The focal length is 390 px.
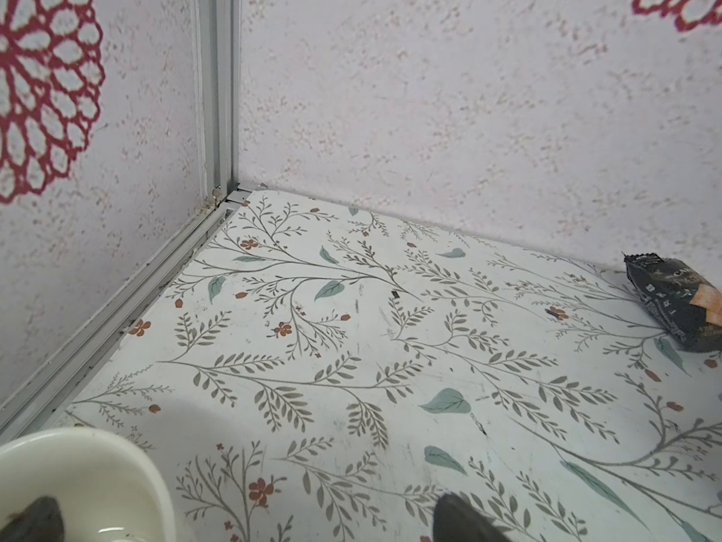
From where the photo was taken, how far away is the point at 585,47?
38.1 cm

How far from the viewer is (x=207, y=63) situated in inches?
16.05

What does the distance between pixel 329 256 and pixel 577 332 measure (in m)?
0.208

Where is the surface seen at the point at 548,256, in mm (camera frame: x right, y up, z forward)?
(177, 12, 446)

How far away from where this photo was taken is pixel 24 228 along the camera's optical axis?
22.4cm

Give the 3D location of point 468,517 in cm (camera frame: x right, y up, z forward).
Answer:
(2.1, -4.8, 8.6)

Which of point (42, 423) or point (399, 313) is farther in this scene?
point (399, 313)

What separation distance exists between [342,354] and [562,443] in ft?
0.468

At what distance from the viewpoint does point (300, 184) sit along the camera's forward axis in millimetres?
499

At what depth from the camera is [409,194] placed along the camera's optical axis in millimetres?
478

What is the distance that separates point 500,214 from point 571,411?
0.740ft

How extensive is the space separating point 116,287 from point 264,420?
0.212m

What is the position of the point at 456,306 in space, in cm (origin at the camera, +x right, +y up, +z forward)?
(7.5, -2.9, 35.8)

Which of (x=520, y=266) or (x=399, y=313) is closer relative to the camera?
(x=399, y=313)

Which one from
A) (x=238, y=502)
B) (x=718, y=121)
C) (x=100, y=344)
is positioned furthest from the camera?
(x=718, y=121)

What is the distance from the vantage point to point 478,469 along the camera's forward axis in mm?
246

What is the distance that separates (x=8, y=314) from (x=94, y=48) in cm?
19.5

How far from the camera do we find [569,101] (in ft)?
1.323

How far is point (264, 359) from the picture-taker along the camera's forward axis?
0.893 feet

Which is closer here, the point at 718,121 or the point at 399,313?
the point at 399,313

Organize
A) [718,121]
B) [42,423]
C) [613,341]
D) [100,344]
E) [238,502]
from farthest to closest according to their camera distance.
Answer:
[718,121]
[613,341]
[100,344]
[42,423]
[238,502]

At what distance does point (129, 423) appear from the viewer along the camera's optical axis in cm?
21.0

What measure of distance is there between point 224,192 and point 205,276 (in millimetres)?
190
